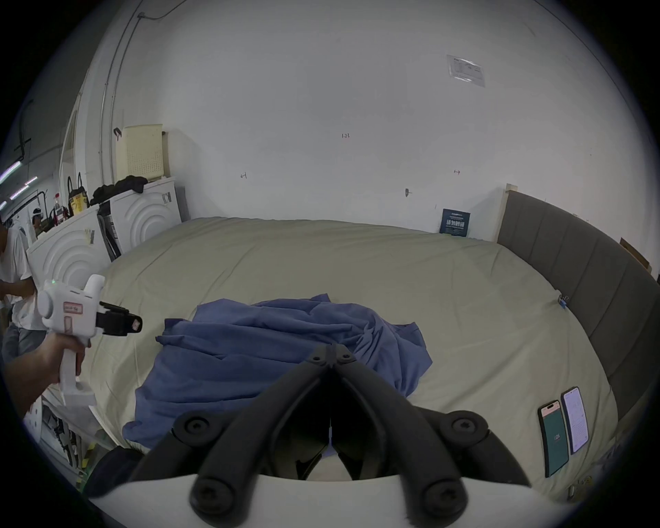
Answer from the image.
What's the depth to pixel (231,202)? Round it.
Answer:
1.20 meters
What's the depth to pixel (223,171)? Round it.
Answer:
1.10 meters
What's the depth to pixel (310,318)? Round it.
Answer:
0.34 meters
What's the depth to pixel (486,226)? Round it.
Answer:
0.91 meters
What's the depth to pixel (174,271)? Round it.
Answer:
0.55 meters
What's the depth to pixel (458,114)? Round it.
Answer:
0.68 meters
